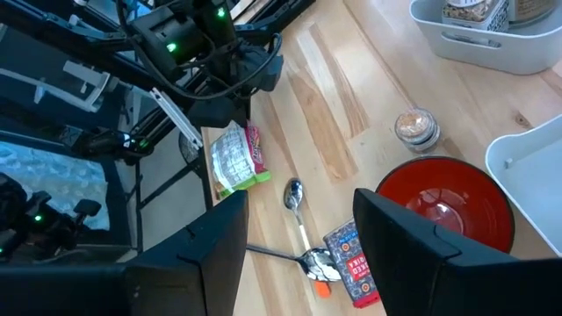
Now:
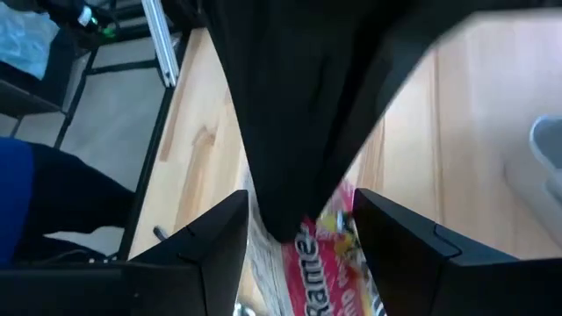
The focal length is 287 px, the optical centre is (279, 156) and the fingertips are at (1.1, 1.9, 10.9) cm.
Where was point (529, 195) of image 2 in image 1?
[451, 52]
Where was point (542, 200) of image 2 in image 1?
[456, 48]
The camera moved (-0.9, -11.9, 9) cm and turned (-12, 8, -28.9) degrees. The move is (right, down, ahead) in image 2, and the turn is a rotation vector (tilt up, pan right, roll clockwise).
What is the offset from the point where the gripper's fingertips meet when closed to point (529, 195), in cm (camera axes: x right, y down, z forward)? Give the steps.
Same point in image 1: (451, 52)
Lens distortion: small
Without the rotation = (451, 52) rotated by (12, -8, 28.9) degrees = (453, 82)
Disparity in y = 82 − 195 = -113 px
Pixels from centre = 82 − 156 = -74 px
Depth = (focal length × move down − pixels from centre × move ahead) / disparity = (287 × (-11.9) − (-74) × 9) / (-113) = (-3415.3 − (-666)) / (-113) = -2749.3 / (-113) = 24.3 cm
Right of the camera ≈ 21.4 cm
Down from the camera ≈ 3.3 cm
From the fingertips = (right, down, depth) − fingertips = (21.4, 3.3, 24.3) − (1.1, 1.9, 10.9) = (20.3, 1.4, 13.4) cm
Would closing now pinch that exact spot? no
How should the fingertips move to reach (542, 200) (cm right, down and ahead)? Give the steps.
Same point in image 1: (456, 48)
Lens distortion: small
Without the rotation = (456, 48) rotated by (12, -8, 28.9) degrees = (459, 81)
Disparity in y = 81 − 200 = -119 px
Pixels from centre = 81 − 156 = -75 px
Depth = (focal length × move down − pixels from centre × move ahead) / disparity = (287 × (-11.9) − (-75) × 9) / (-119) = (-3415.3 − (-675)) / (-119) = -2740.3 / (-119) = 23.0 cm
Right of the camera ≈ 21.4 cm
Down from the camera ≈ 3.6 cm
From the fingertips = (right, down, depth) − fingertips = (21.4, 3.6, 23.0) − (1.1, 1.9, 10.9) = (20.3, 1.7, 12.1) cm
Would closing now pinch that exact spot? no
